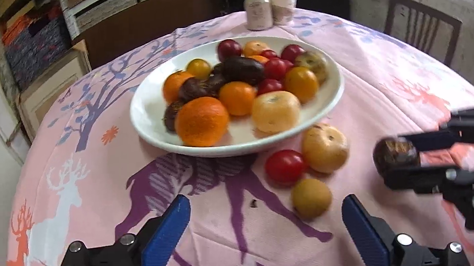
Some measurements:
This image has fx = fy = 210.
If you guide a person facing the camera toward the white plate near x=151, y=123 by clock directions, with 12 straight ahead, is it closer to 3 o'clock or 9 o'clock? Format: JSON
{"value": "3 o'clock"}

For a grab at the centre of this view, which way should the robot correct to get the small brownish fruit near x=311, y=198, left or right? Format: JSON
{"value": "right"}

